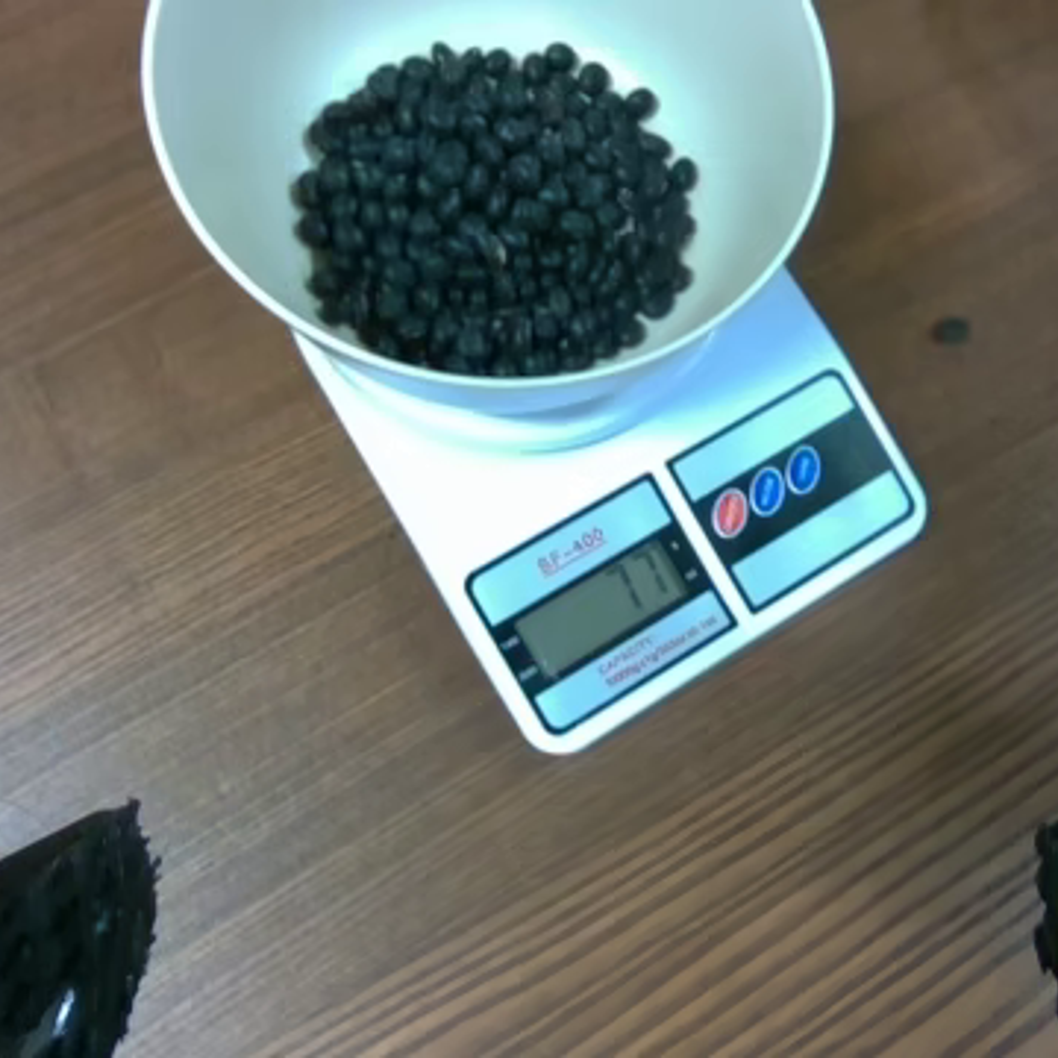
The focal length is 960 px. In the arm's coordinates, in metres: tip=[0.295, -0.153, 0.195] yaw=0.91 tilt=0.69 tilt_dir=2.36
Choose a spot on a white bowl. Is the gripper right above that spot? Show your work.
White bowl: at (251, 60)
Where the gripper would land: (546, 793)
Gap right in the image ≈ -0.088 m
Gap up in the image ≈ 0.194 m
Image right, in the arm's axes = (cos(yaw), sin(yaw)) = (cos(0.91), sin(0.91)) = (0.614, 0.790)
Image up, in the arm's axes = (-sin(yaw), cos(yaw)) = (-0.790, 0.614)
Move = gap right × image right + gap up × image up = -0.088 × (0.614, 0.790) + 0.194 × (-0.790, 0.614) = (-0.207, 0.050) m
Target = tip + move = (0.295, -0.153) + (-0.207, 0.050) = (0.088, -0.103) m
Distance to move = √((-0.207)² + 0.050²) = 0.213 m
Lined up (within 0.02 m)? 0.213 ≥ 0.02, so no
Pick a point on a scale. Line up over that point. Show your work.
Scale: at (636, 527)
Where the gripper would land: (546, 793)
Gap right in the image ≈ 0.025 m
Gap up in the image ≈ 0.080 m
Image right, in the arm's axes = (cos(yaw), sin(yaw)) = (cos(0.91), sin(0.91)) = (0.614, 0.790)
Image up, in the arm's axes = (-sin(yaw), cos(yaw)) = (-0.790, 0.614)
Move = gap right × image right + gap up × image up = 0.025 × (0.614, 0.790) + 0.080 × (-0.790, 0.614) = (-0.048, 0.069) m
Target = tip + move = (0.295, -0.153) + (-0.048, 0.069) = (0.247, -0.084) m
Distance to move = √((-0.048)² + 0.069²) = 0.084 m
Already lined up (within 0.02 m)? 0.084 ≥ 0.02, so no
